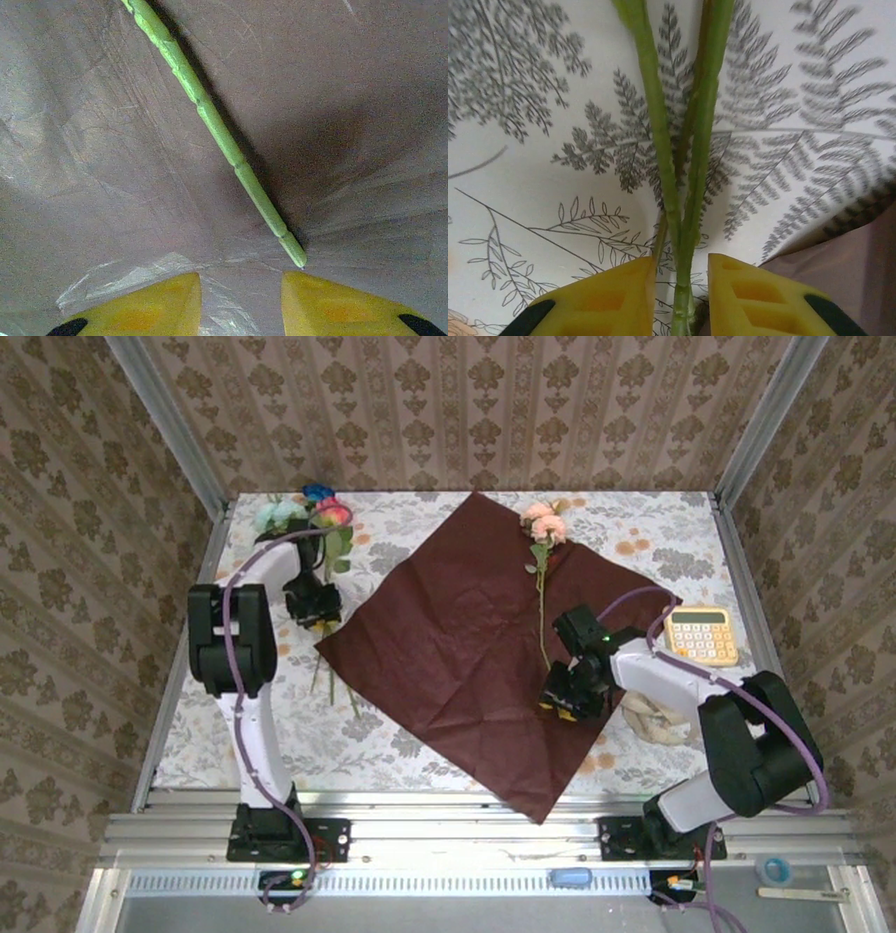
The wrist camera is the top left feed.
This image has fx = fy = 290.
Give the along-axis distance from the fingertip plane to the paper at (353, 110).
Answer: 0.007 m
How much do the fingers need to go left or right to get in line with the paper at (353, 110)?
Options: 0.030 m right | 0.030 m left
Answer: 0.030 m right
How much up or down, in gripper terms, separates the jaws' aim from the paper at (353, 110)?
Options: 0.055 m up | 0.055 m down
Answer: 0.055 m up
